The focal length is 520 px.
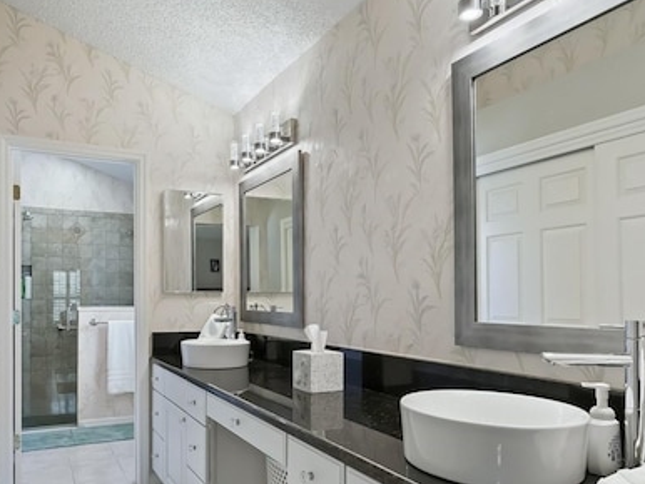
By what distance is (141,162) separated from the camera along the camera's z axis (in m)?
2.98

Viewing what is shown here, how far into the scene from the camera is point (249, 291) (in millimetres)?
2992

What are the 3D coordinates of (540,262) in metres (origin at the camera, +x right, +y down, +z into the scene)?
(0.56, 0.06, 1.43)

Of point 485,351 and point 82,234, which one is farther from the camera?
point 82,234

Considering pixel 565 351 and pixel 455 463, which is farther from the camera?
pixel 565 351

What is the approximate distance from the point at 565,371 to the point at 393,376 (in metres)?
0.63

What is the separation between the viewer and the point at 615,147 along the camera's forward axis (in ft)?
4.24

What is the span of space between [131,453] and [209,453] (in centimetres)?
186

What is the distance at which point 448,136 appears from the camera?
171 cm

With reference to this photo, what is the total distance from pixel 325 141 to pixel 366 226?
0.53 m

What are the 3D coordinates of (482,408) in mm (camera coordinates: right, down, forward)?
(391, 417, 1305)

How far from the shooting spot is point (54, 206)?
444 cm

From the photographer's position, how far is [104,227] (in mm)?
4663

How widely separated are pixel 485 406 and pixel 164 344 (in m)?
2.11

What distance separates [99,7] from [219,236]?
134 centimetres

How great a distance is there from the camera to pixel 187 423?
2208 millimetres

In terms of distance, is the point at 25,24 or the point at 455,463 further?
the point at 25,24

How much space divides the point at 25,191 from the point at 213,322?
2.71 metres

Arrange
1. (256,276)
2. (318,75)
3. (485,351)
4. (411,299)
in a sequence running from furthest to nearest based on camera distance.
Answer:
(256,276), (318,75), (411,299), (485,351)

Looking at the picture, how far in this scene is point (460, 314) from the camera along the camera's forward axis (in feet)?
5.24

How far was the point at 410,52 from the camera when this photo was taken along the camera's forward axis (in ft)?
6.23

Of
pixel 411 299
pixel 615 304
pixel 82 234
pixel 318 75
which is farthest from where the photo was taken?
pixel 82 234

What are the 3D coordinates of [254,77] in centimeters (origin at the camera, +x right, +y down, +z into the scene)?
(-38, -88, 290)
